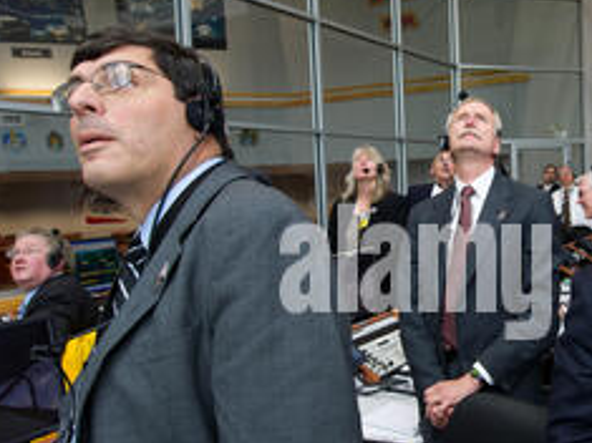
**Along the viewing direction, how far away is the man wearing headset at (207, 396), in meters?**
1.050 m.

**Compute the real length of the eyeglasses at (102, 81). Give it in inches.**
5.3 in.

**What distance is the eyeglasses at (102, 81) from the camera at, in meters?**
1.153 m.

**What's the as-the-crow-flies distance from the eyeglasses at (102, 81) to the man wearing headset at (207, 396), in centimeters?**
45.0 cm.

